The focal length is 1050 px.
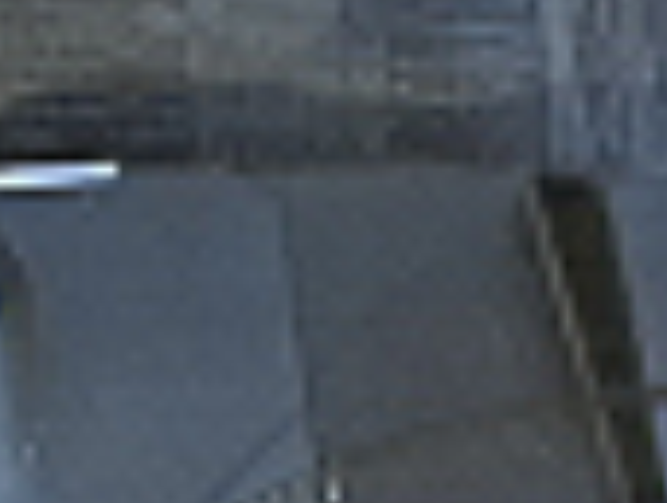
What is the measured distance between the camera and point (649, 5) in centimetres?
101.8

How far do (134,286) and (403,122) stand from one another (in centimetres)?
45.2

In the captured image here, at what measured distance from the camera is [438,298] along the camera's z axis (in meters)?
0.581

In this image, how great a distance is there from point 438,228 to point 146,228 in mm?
186

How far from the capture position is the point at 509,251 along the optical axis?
0.613m

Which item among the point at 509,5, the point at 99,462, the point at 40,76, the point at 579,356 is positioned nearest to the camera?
the point at 99,462

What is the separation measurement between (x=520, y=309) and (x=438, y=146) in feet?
1.024

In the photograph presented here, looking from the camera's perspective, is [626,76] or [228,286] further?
[626,76]

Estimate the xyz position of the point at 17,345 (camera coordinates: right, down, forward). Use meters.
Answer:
(-0.135, 0.040, 0.433)

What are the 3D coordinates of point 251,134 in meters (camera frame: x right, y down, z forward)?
(-0.064, -0.088, 0.812)

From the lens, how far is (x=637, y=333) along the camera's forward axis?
1.921 feet

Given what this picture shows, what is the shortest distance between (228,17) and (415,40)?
164 mm

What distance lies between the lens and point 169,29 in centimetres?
79.4

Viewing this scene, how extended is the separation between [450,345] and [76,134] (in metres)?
0.330

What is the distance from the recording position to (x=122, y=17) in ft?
2.552

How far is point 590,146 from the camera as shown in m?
0.961

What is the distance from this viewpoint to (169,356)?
463 millimetres

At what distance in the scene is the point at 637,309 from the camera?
58.9 centimetres

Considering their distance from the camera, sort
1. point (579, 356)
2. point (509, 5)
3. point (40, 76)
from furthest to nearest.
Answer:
point (509, 5)
point (40, 76)
point (579, 356)

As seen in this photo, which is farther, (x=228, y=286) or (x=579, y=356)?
(x=579, y=356)

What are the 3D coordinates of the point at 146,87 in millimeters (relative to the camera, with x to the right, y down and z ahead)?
(-139, -121, 778)

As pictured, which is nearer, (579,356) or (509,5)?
(579,356)

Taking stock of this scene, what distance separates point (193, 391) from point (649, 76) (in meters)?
0.670
